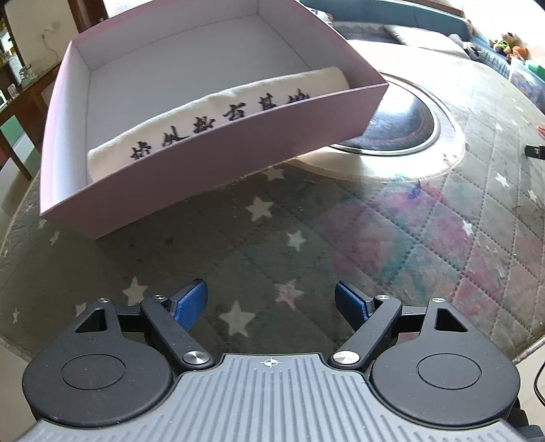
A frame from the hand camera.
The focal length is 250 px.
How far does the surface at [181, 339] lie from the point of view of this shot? 0.073 metres
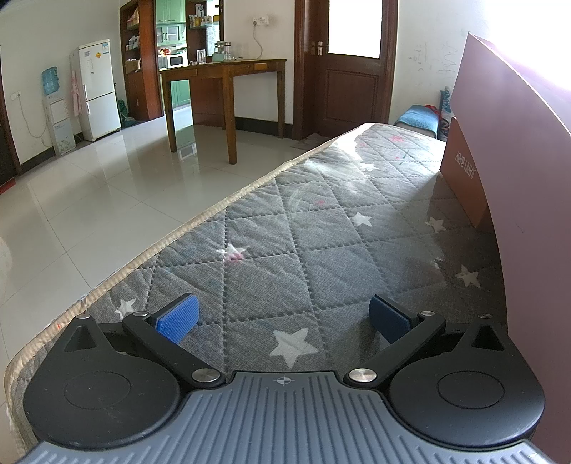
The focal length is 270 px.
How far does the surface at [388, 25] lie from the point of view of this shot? 1.460 metres
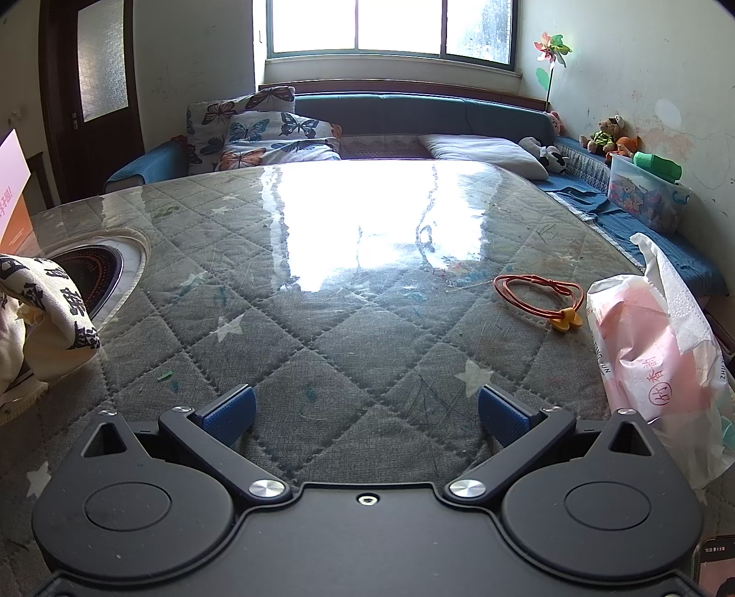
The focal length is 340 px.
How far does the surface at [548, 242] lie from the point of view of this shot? 0.305 metres
